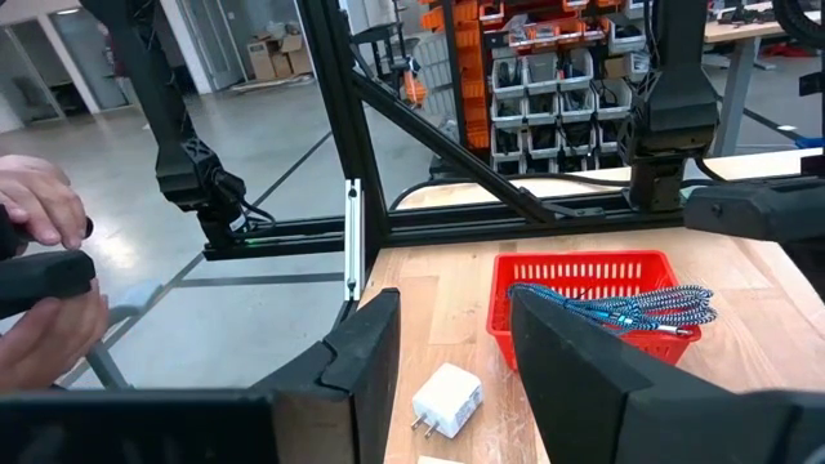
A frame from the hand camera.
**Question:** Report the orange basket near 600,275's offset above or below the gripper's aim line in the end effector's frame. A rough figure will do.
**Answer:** The up/down move of the end effector in its own frame that lines it up with the orange basket near 600,275 is 0.12 m down.

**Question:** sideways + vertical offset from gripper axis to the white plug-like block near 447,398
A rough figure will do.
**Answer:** Move the gripper 0.02 m to the right and 0.18 m down.

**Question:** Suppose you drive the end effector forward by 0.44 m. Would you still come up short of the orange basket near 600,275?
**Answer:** No

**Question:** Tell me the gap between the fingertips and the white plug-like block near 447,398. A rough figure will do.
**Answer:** approx 0.24 m

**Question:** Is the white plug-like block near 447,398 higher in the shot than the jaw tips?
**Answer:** No.

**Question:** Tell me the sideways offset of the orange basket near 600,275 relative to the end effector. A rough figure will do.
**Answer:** 0.17 m to the right, approximately.

